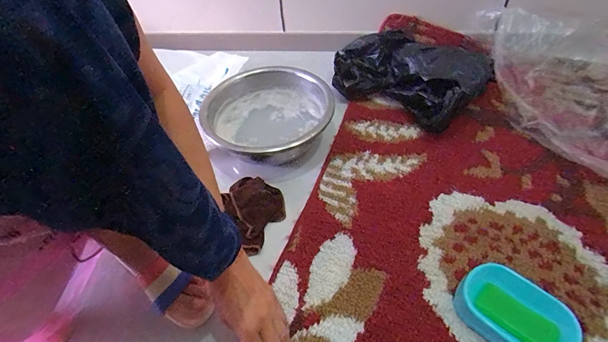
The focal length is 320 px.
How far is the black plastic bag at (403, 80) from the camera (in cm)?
80.2
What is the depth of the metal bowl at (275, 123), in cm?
73.9
